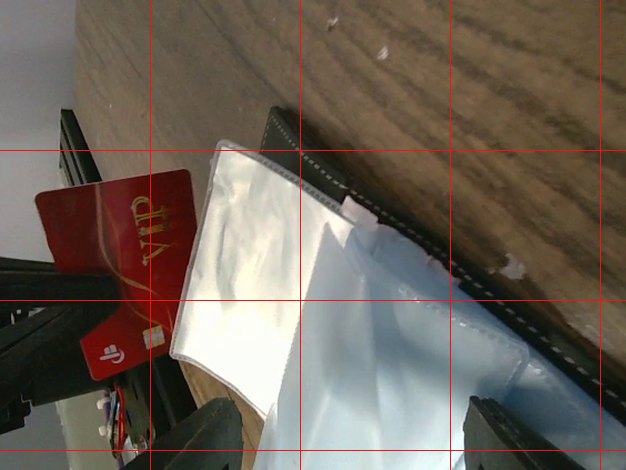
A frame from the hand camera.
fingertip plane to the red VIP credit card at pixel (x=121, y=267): 8.2 centimetres
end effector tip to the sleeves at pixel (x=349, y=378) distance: 2.0 centimetres
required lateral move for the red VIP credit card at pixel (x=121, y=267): Left
